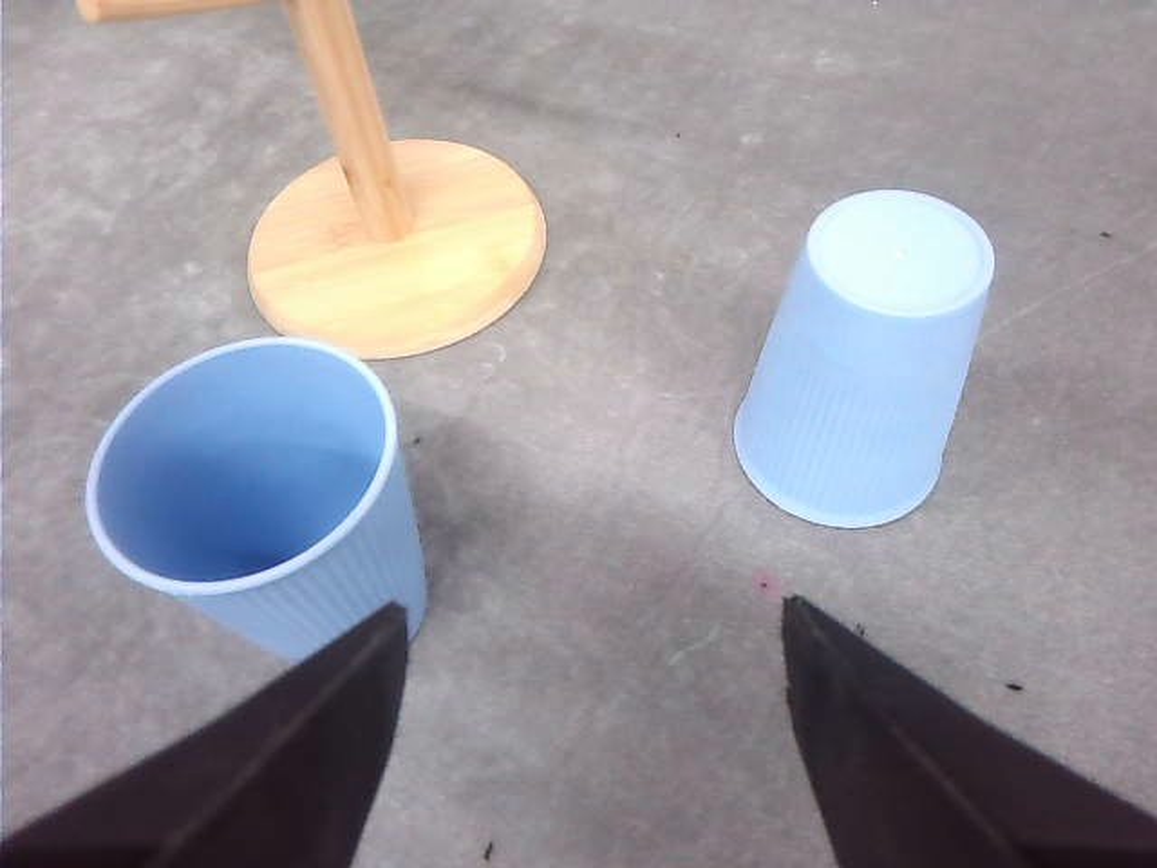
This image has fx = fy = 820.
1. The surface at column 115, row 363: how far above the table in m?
0.000 m
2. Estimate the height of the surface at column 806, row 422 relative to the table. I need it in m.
0.050 m
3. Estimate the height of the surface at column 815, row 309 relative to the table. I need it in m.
0.094 m
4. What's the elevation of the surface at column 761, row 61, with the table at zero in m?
0.000 m
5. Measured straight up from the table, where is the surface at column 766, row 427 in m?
0.031 m
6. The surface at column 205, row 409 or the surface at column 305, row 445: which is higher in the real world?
The surface at column 205, row 409
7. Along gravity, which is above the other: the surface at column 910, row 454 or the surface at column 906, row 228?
The surface at column 906, row 228
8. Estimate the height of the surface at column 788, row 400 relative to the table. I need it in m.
0.053 m
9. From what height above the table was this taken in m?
0.291 m
